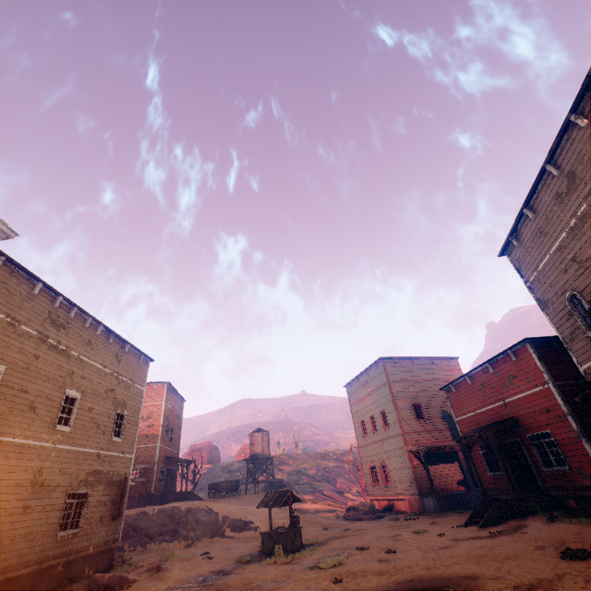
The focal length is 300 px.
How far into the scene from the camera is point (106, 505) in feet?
49.5

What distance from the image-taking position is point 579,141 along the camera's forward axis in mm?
9336

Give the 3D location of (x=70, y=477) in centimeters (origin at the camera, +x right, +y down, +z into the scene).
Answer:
(-1003, 814, 1319)

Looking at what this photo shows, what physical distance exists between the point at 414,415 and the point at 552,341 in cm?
1249

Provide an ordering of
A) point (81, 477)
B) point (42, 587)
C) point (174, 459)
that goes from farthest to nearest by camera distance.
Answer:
point (174, 459) > point (81, 477) > point (42, 587)

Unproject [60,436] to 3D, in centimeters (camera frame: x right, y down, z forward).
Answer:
(-1033, 619, 1298)

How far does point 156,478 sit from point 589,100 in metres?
36.9

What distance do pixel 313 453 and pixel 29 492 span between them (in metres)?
51.0

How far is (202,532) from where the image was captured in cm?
1988

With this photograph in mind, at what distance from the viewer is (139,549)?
18953 millimetres

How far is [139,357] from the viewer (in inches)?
783

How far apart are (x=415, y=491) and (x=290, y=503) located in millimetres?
11632

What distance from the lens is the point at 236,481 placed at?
110 ft

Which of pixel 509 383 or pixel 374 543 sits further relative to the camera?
pixel 509 383

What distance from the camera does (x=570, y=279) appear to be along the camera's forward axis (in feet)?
36.3

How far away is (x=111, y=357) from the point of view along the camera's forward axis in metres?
17.0

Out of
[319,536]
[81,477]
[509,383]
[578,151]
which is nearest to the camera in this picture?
[578,151]

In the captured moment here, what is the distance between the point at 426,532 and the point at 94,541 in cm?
1547

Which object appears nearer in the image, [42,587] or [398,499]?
[42,587]

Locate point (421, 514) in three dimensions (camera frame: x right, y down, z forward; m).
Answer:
(8.44, 14.68, 19.78)

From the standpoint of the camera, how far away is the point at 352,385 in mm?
30953

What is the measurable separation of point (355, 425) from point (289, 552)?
57.9 feet

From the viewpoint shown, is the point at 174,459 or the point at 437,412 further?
the point at 174,459
